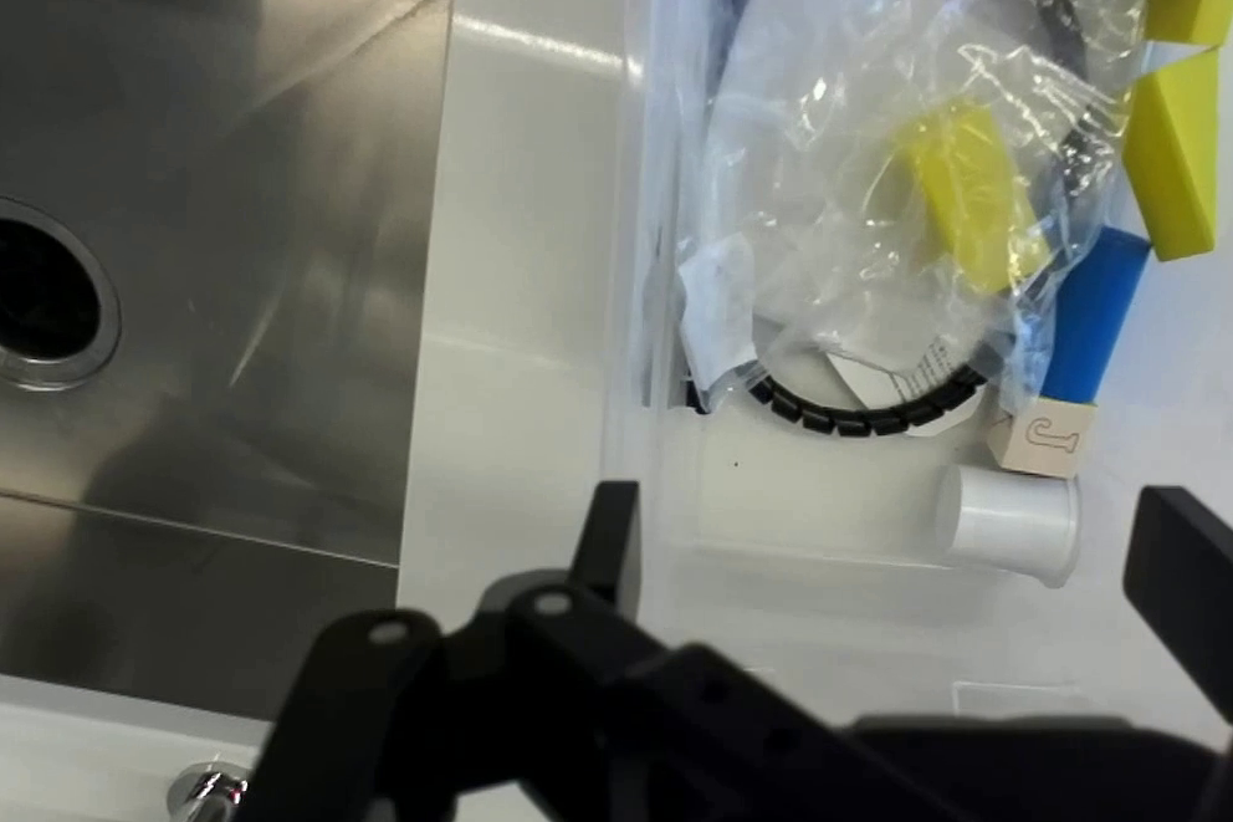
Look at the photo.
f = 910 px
Next: the white cup at (1011, 522) or the steel sink at (270, 158), which is closer to the camera? Answer in a sentence.
The white cup is nearer.
Tell me how wide the pale block at (1058, 438) is. No need to be exact. Tell me briefly.
Just about 34 mm.
From the yellow block at (966, 195), how far is the bench at (517, 346)? No need to be exact. Answer in a sentence.
I'd say 179 mm.
